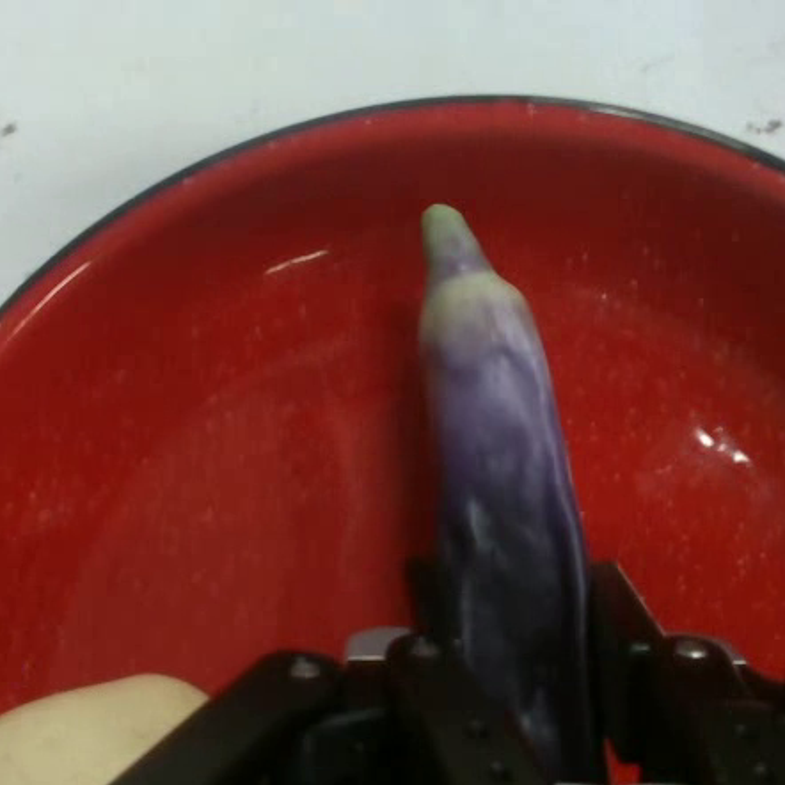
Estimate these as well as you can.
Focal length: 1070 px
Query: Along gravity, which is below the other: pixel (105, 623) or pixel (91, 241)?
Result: Pixel (105, 623).
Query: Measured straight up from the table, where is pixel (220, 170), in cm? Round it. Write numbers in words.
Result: Three centimetres.
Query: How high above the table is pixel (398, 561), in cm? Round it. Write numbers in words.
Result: Zero centimetres.
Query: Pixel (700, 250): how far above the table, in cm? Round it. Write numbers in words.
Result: Two centimetres.
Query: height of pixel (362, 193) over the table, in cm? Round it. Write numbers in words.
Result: Two centimetres.
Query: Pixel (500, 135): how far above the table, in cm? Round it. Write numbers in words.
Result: Three centimetres.
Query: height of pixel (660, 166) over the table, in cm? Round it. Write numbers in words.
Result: Three centimetres.
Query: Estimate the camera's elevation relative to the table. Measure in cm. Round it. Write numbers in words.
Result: Twenty-three centimetres.
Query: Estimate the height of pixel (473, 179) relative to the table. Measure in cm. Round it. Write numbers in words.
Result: Two centimetres.
